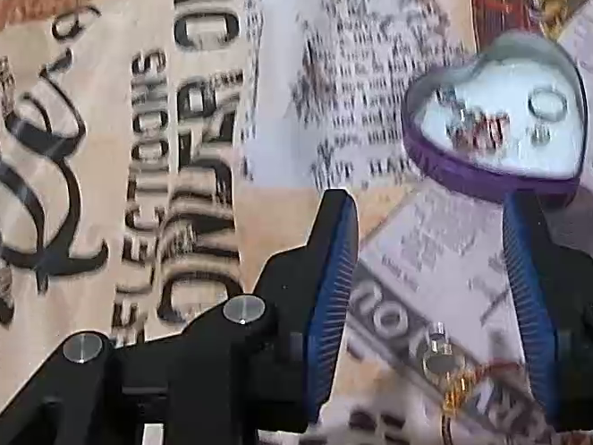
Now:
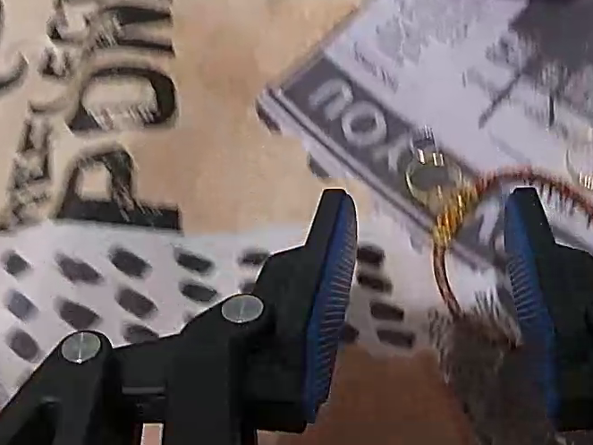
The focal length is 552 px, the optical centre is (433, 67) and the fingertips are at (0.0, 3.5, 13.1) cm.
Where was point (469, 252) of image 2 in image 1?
[469, 419]
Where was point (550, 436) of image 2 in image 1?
out of view
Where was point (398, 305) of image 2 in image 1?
out of view
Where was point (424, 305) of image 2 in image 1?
out of view
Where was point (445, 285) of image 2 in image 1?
[450, 444]
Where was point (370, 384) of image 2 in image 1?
out of view
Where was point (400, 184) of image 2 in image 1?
[417, 368]
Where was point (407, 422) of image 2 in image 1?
out of view
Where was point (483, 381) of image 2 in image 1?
out of view
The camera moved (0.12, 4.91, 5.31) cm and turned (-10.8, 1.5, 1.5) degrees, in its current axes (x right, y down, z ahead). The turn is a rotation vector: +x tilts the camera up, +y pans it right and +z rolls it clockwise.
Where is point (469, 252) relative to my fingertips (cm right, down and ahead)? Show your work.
Match in image 1: (469, 419)
Lens distortion: too large to triangulate
Depth: about 16.6 cm
Right of the camera: about 1.2 cm
Down from the camera: about 5.8 cm
Offset = (right, down, depth) - fingertips = (1.2, 5.8, 16.6) - (0.0, 3.5, 13.1) = (1.2, 2.3, 3.5) cm
Between the fingers? no
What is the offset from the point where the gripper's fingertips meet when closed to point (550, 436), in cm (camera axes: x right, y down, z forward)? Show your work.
Match in image 1: out of view, so can't triangulate
Depth: about 12.2 cm
Right of the camera: about 3.2 cm
Down from the camera: about 10.0 cm
Offset = (right, down, depth) - fingertips = (3.2, 10.0, 12.2) - (0.0, 3.5, 13.1) = (3.2, 6.5, -0.9) cm
Between the fingers? no
